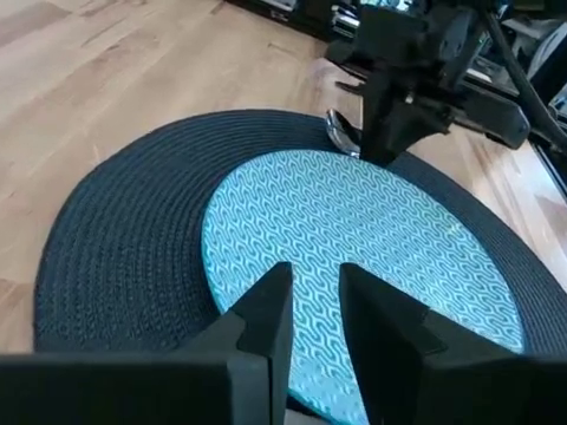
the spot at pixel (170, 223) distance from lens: 9.5 in
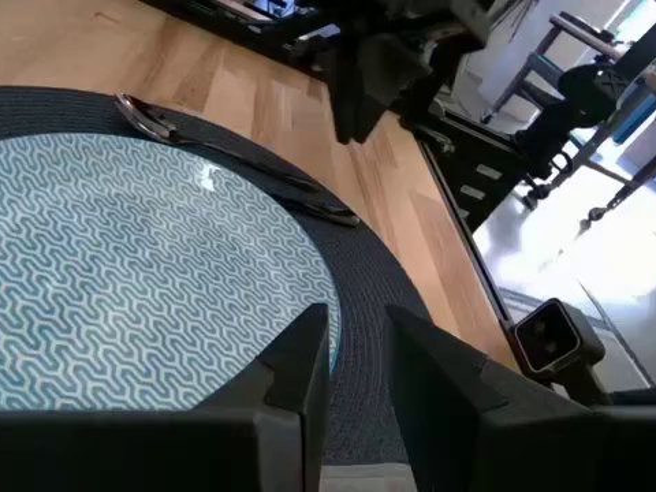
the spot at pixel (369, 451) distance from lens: 8.8 in
